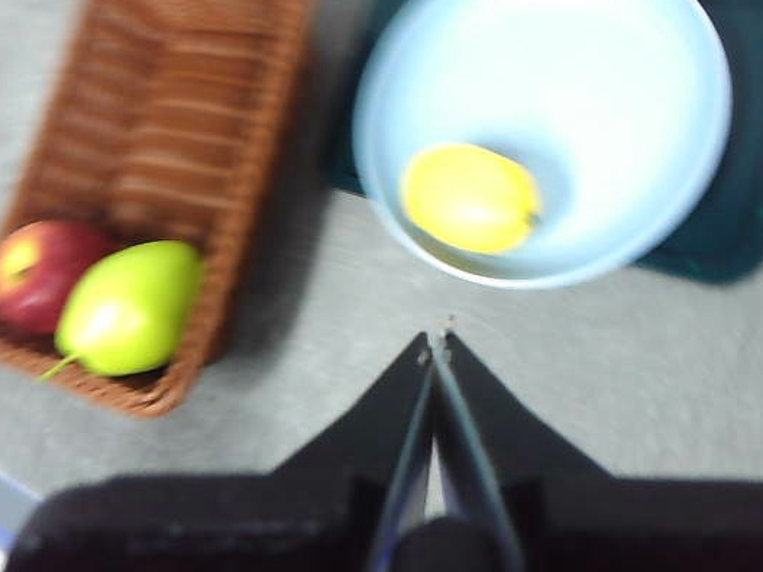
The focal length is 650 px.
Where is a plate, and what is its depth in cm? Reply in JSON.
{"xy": [598, 52], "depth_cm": 36.7}
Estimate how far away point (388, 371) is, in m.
0.11
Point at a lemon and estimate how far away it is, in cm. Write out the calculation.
Location: (472, 199)
Edge pixels: (404, 174), (535, 221)
Apparent size = √((535 - 404)² + (221 - 174)²) = 139 px
Physical size ≈ 7.5 cm
Depth = focal length × physical size / apparent size = 650 × 7.5 / 139 = 35.1 cm
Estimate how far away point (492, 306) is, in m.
0.37
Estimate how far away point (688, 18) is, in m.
0.33
